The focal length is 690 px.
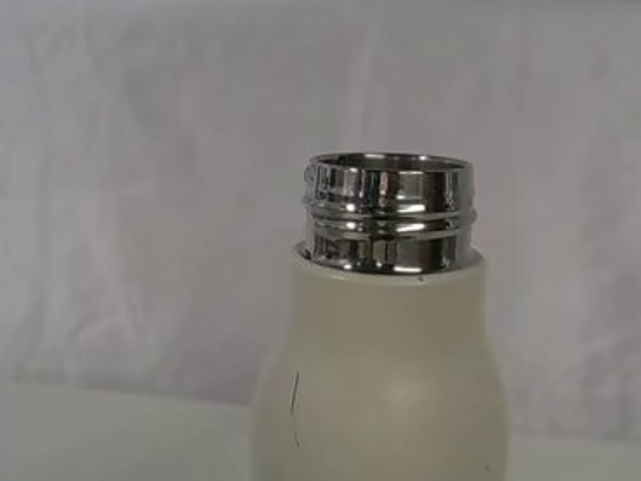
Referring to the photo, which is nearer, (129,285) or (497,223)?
(497,223)

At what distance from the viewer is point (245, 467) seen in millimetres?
443

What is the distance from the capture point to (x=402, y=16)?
51.0cm

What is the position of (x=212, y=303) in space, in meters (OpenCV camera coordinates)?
(-0.091, 0.054, 0.591)

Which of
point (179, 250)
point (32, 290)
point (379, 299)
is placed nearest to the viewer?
point (379, 299)

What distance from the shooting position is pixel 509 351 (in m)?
0.542

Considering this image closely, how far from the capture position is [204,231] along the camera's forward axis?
57.9 cm

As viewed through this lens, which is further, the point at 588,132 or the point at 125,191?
the point at 125,191

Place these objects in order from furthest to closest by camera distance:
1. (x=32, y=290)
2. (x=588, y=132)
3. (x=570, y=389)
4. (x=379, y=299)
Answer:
(x=32, y=290), (x=570, y=389), (x=588, y=132), (x=379, y=299)

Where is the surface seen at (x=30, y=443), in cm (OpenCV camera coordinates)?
(-20.1, 14.1, 47.5)

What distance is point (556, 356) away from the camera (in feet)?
1.753

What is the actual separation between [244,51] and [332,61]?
6.9 cm

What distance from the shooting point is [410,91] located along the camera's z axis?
518 millimetres

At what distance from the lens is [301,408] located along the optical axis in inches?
5.78

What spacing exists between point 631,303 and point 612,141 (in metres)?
0.125

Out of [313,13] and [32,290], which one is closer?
[313,13]

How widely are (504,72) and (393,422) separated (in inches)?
16.26

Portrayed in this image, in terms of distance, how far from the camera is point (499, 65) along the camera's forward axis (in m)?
0.502

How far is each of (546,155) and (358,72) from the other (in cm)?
15.2

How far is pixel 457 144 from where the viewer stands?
0.518 metres

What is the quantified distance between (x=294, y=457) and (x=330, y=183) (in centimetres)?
6.0

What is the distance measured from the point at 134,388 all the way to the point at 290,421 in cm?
51.5

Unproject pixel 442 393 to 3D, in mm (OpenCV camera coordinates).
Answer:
(28, 35, 152)
